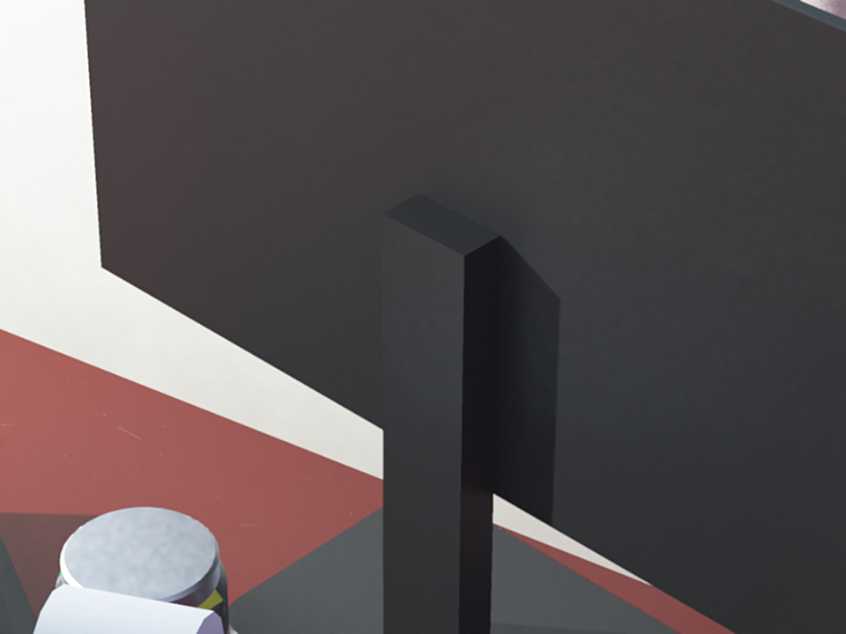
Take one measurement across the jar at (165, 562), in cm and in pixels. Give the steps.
Real span: about 8.1 cm
Edges: (69, 537), (226, 579)
Span in pixels = sqrt((226 - 69)^2 + (579 - 537)^2) = 163 px
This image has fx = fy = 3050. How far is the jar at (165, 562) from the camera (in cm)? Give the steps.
Distance from the camera = focal length * real span / span in pixels = 3050 * 8.1 / 163 = 151.6 cm
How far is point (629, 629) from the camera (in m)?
1.650
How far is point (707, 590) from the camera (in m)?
1.477
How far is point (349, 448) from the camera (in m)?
2.053
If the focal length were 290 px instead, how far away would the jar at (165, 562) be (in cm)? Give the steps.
Distance from the camera = focal length * real span / span in pixels = 290 * 8.1 / 163 = 14.4 cm
